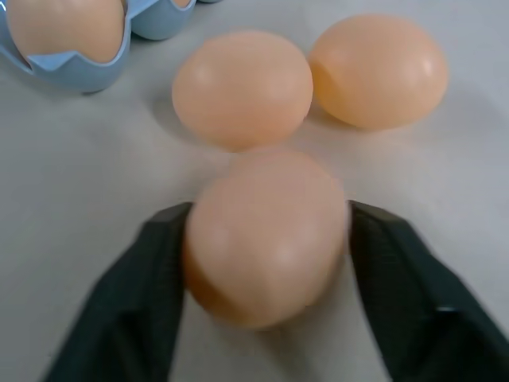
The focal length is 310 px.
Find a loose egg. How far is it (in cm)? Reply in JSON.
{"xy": [266, 234], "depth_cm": 7.1}
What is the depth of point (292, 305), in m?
0.073
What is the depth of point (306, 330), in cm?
8.7
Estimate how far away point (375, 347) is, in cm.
7.5
